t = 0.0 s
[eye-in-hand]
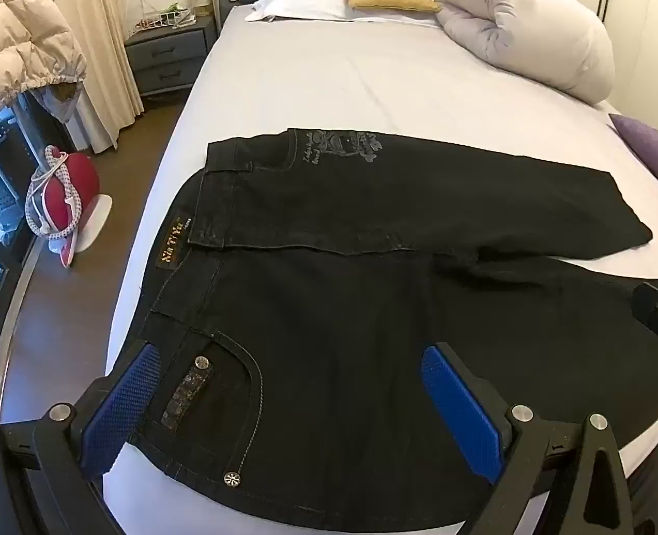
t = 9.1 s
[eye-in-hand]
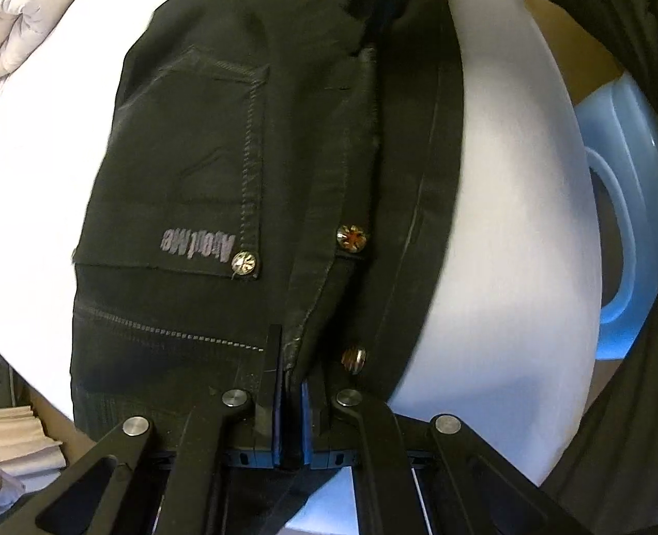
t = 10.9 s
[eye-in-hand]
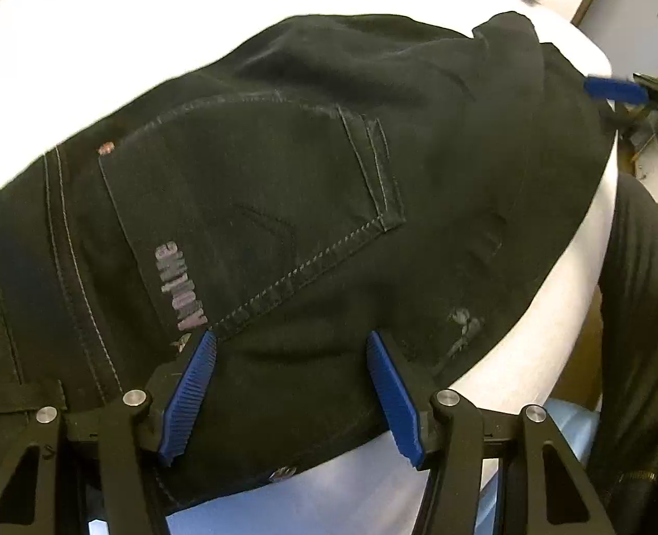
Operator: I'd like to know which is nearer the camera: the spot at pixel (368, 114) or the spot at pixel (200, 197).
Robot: The spot at pixel (200, 197)
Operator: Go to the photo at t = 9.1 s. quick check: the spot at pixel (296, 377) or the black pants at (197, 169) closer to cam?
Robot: The spot at pixel (296, 377)
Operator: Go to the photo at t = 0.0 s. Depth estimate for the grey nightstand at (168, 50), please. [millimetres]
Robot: Approx. 1227 millimeters
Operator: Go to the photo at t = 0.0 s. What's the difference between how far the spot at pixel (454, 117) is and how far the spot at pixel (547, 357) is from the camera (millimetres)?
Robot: Approx. 377 millimeters
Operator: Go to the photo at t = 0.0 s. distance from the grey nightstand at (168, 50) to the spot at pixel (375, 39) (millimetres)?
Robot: Approx. 1086 millimeters
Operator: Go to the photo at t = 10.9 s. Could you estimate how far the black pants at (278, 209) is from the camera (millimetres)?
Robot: Approx. 126 millimeters
